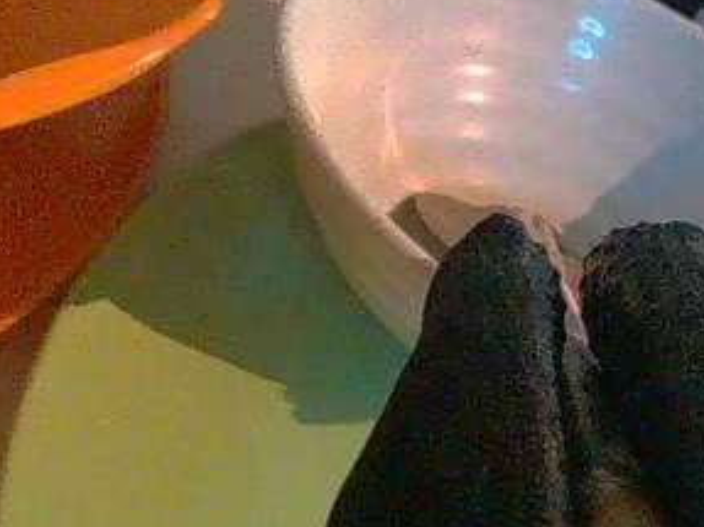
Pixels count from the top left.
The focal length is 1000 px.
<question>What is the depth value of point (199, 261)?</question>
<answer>22.9 centimetres</answer>
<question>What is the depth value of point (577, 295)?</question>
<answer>8.6 centimetres</answer>
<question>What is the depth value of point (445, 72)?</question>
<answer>26.7 centimetres</answer>
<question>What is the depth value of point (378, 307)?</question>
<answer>19.9 centimetres</answer>
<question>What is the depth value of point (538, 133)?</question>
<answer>27.7 centimetres</answer>
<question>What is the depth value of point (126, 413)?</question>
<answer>19.6 centimetres</answer>
